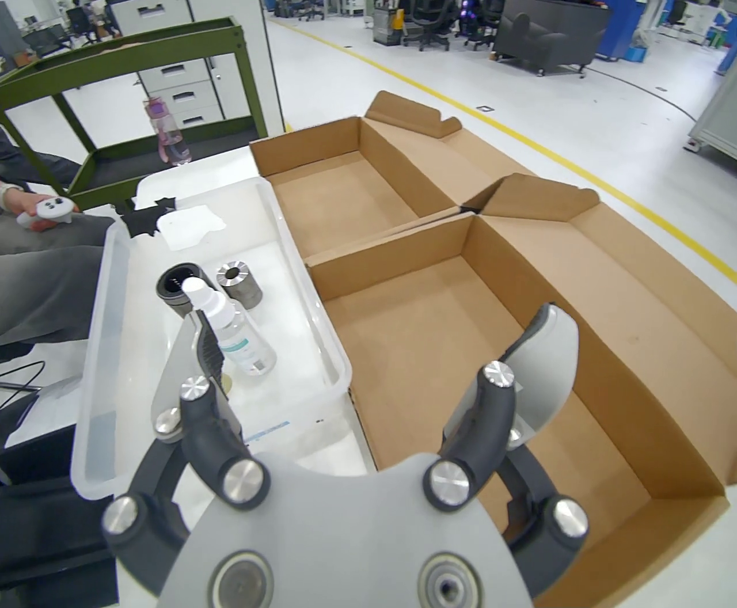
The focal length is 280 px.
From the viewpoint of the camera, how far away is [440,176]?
1.287 ft

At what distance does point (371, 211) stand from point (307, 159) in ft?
0.642

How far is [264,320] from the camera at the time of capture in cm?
34.2

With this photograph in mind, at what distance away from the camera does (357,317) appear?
33.1 centimetres

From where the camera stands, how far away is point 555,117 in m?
2.047

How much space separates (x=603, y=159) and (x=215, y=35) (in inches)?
86.76

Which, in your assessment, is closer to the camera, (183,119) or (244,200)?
(244,200)

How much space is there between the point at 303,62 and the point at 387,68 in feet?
3.226

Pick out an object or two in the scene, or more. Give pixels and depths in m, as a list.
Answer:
- bottle (236,335): 0.235 m
- green cart (130,60): 0.609 m

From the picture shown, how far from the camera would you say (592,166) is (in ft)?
5.250

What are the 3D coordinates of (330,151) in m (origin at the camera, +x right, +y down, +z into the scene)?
(-0.061, -0.279, 0.538)

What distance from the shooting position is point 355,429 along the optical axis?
0.866 feet

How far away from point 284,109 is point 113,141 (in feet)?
4.419

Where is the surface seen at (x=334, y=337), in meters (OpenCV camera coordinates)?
(-0.020, 0.035, 0.214)

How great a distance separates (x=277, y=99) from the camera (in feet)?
5.537

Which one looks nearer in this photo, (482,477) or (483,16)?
(482,477)

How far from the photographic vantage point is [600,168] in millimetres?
1592

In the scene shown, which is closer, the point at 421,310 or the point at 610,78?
the point at 421,310
